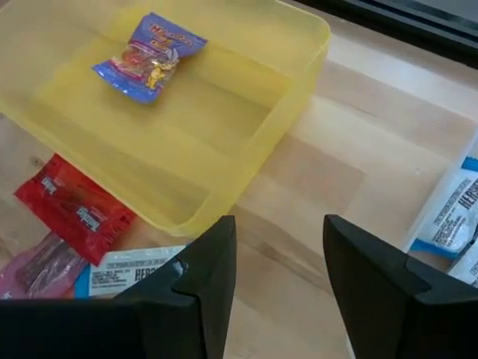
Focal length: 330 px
Query: Nudging the red packet at x=83, y=213 sideways with fingers on its right side in the camera's view: away from the gripper or toward the gripper?
Result: away from the gripper
Query: A graduated filter darkens the photo progressively toward its bottom edge. Which of the red packet at x=83, y=213 or the pink packet at x=41, y=273 gets darkened more?
Result: the pink packet
Query: Would the red packet at x=83, y=213 be left of centre in a horizontally flipped copy of this image?
Result: no
Query: Does the pink packet at x=41, y=273 come after or before the image centre in a right-to-left scan?
Result: after
